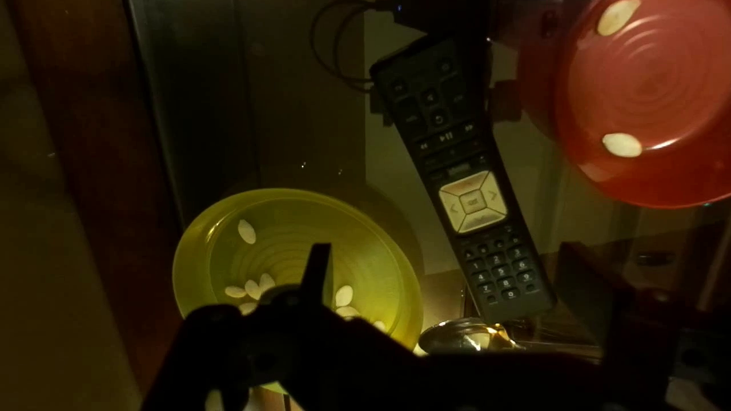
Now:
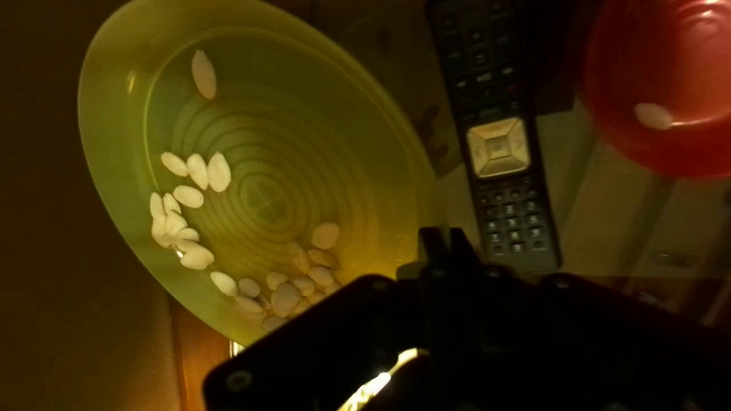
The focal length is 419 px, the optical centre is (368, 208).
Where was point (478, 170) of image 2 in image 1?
[457, 226]
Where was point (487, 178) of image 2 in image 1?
[468, 232]
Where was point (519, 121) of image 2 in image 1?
[490, 173]
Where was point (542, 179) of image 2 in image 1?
[523, 224]
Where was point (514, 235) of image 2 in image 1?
[505, 283]
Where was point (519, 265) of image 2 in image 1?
[513, 310]
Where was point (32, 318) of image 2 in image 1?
out of view
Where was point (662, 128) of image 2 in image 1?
[633, 154]
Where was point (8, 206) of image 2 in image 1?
out of view
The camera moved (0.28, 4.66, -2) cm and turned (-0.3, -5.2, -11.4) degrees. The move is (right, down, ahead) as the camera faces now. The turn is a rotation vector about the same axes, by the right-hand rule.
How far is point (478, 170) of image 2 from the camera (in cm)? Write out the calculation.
In image 1: (457, 226)
Lens distortion: small
Without the rotation = (457, 226) rotated by (0.3, 5.2, 11.4) degrees = (492, 246)
Parallax in y = 246 - 170 = 76 px
Pixels from centre = 246 - 208 = 38 px
Depth = (focal length · move down - pixels from centre · move ahead) / parallax = (419 · 4.66 - 38 · (-2)) / 76 = (1952.54 - (-76)) / 76 = 2028.54 / 76 = 26.7 cm
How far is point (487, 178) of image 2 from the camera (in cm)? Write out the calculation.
In image 1: (468, 232)
Lens distortion: small
Without the rotation = (468, 232) rotated by (0.3, 5.2, 11.4) degrees = (502, 254)
Parallax in y = 254 - 178 = 76 px
Pixels from centre = 254 - 208 = 46 px
Depth = (focal length · move down - pixels from centre · move ahead) / parallax = (419 · 4.66 - 46 · (-2)) / 76 = (1952.54 - (-92)) / 76 = 2044.54 / 76 = 26.9 cm
